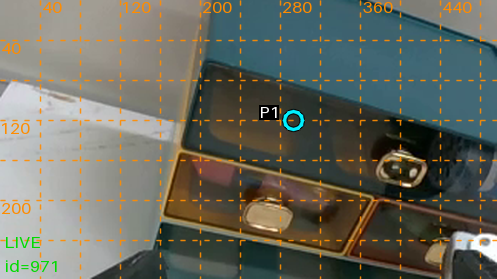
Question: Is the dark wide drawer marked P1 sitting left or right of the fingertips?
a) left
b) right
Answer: a)

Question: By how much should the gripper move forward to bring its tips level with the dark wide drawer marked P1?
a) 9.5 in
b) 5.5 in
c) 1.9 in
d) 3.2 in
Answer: a)

